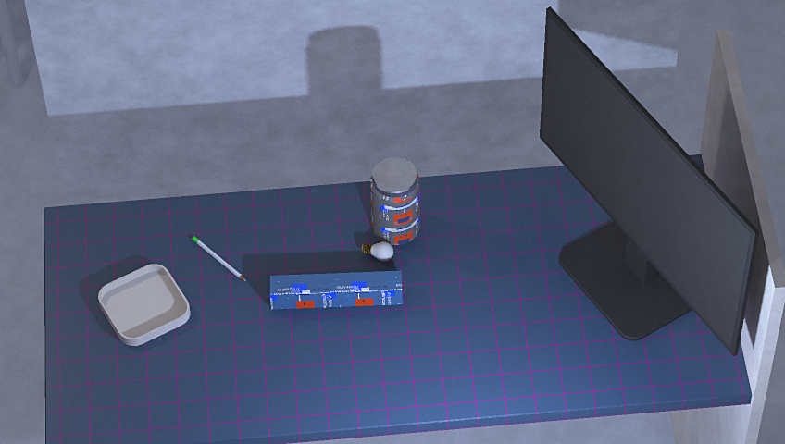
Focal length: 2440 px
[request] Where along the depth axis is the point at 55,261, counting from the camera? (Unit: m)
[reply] around 4.16 m
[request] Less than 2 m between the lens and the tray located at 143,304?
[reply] no
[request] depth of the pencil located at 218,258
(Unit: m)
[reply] around 4.15 m
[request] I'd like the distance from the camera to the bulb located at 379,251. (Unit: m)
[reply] around 4.13 m
